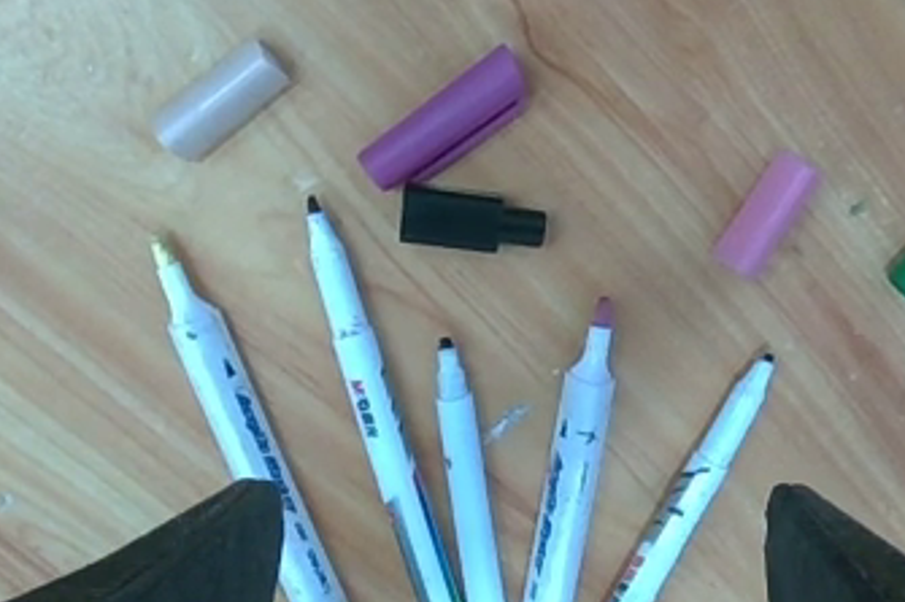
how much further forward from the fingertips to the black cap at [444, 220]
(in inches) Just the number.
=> 4.0
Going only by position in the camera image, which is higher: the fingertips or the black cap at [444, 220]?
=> the black cap at [444, 220]
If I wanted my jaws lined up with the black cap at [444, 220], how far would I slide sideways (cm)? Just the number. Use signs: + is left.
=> +2.1
